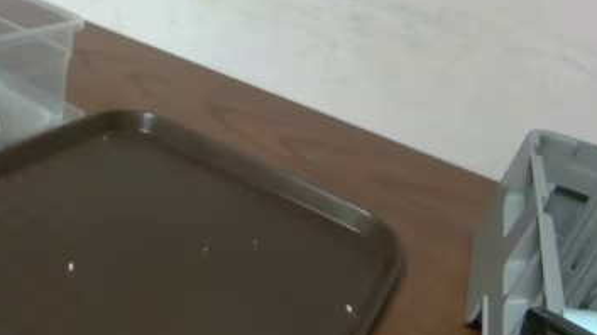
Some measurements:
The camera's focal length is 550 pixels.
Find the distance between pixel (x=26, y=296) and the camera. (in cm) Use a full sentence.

The picture puts pixel (x=26, y=296) at a depth of 30.4 cm.

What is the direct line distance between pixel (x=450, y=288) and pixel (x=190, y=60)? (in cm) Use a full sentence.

Pixel (x=190, y=60) lies at a distance from pixel (x=450, y=288) of about 43.4 cm.

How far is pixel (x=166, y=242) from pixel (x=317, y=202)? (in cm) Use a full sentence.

The 3D distance between pixel (x=166, y=242) and pixel (x=317, y=202) comes to 13.8 cm.

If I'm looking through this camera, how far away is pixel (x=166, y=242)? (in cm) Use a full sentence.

The scene depth at pixel (x=166, y=242) is 37.8 cm.

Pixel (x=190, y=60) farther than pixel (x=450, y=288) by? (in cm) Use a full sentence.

Pixel (x=190, y=60) sits deeper in the scene than pixel (x=450, y=288), by 27.2 cm.

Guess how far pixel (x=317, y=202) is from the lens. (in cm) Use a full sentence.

Pixel (x=317, y=202) lies at roughly 46.2 cm from the camera.

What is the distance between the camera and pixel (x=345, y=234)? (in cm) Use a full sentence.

Looking through the camera, pixel (x=345, y=234) is about 44.2 cm away.

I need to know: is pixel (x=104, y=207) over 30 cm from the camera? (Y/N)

Y.

